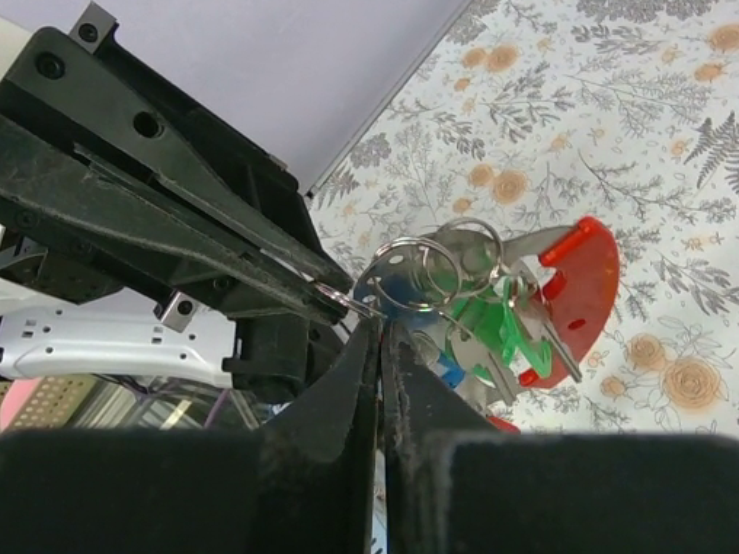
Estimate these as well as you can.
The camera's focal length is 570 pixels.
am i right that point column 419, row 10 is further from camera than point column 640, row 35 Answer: yes
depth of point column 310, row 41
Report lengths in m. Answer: 0.728 meters
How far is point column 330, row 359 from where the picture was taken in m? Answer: 0.593 meters
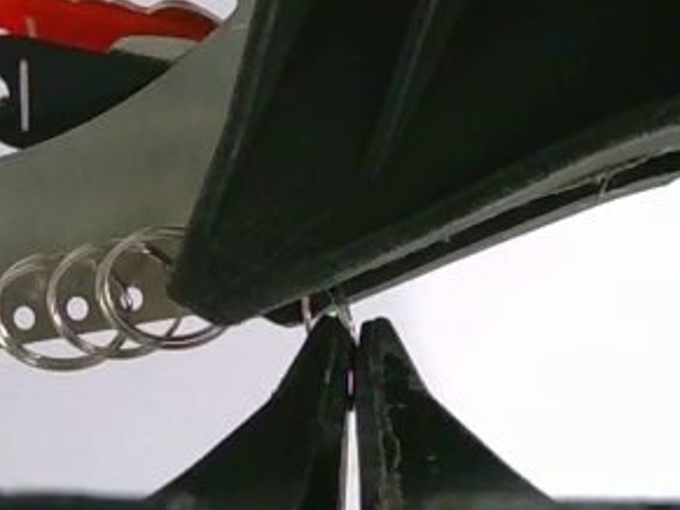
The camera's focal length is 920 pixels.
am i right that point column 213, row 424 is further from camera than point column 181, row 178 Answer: yes
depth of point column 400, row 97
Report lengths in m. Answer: 0.126 meters
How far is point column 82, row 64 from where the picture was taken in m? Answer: 0.158 meters
